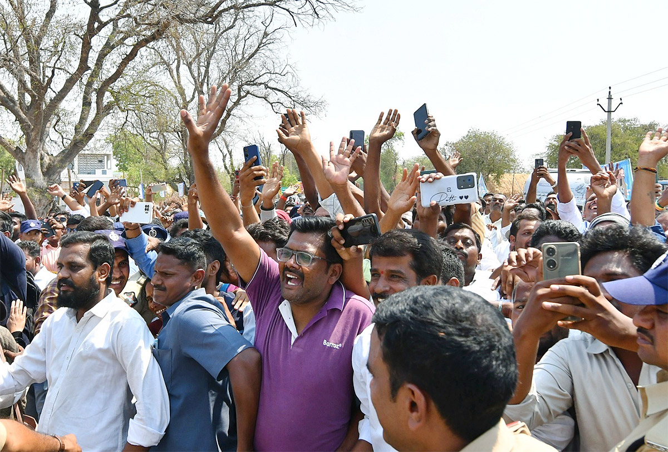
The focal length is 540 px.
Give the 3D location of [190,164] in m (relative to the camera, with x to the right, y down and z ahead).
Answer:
(-5.51, -2.35, 20.67)

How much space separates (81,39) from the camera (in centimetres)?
1367

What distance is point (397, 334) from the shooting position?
1.38 metres

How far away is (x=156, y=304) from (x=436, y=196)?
74.3 inches

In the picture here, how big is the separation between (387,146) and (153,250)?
4384 centimetres

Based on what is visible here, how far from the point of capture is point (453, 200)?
3.52 meters

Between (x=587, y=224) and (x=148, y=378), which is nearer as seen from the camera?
(x=148, y=378)

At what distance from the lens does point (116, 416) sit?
250 centimetres

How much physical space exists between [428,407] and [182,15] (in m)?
14.7

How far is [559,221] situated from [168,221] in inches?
275

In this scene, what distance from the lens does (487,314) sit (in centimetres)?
137

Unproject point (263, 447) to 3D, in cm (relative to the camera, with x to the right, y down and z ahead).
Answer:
(-30, 95, 231)

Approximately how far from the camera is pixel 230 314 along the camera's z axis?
3230 mm

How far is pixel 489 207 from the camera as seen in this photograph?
31.7ft

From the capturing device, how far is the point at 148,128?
16.5m

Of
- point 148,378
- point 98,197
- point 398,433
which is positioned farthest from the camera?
point 98,197

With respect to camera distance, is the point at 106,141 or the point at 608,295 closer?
the point at 608,295

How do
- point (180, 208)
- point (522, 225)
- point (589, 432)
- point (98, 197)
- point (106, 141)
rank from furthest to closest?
point (106, 141) > point (180, 208) > point (98, 197) > point (522, 225) > point (589, 432)

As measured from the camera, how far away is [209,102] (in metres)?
2.77

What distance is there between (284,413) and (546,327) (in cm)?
115

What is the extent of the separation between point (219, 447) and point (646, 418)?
1.73m

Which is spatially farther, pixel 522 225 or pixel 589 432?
pixel 522 225

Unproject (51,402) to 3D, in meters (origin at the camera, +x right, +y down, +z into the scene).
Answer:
(-1.31, 0.82, 2.51)
